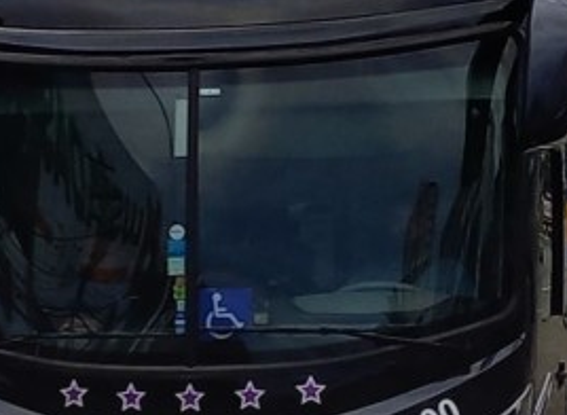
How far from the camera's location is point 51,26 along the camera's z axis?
8228mm

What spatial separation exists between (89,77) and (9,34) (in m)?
0.38

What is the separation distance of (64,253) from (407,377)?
1.44 m

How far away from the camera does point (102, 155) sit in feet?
26.9

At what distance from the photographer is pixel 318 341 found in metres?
7.87

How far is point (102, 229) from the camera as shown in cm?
815

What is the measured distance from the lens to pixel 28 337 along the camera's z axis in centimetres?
810

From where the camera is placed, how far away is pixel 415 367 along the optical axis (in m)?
7.84

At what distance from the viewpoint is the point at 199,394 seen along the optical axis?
7.85 meters

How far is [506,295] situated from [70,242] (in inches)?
67.3

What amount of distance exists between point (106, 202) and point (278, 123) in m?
0.74

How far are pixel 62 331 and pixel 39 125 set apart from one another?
0.83 m

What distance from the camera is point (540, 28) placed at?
765 cm

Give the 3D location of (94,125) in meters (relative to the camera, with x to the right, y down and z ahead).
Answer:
(-0.74, -0.32, 8.20)

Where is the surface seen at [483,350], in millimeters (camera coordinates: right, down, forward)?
(755, 539, 7897)

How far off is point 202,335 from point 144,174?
689 mm

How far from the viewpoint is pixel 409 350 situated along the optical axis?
25.8 ft

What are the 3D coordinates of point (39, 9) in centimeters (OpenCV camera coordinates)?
(-97, -78, 827)
